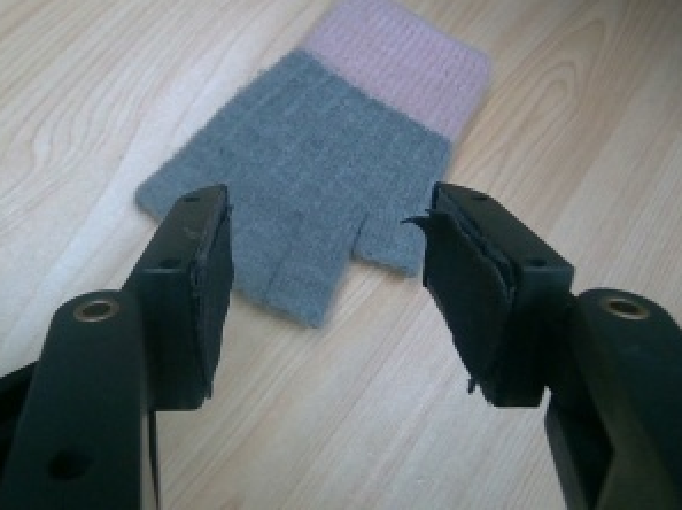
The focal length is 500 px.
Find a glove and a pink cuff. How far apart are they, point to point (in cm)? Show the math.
Glove: at (324, 148), depth ≈ 21.8 cm
Pink cuff: at (373, 42), depth ≈ 24.4 cm
Offset in the image plane ≈ 6.2 cm
Depth offset = 24.4 − 21.8 = 2.6 cm
Total distance = √(offset in the image plane² + depth offset²) = √(6.2² + 2.6²) = 6.7 cm
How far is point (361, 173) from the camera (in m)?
0.22
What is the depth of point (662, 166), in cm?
24.8
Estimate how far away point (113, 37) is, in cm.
23.2
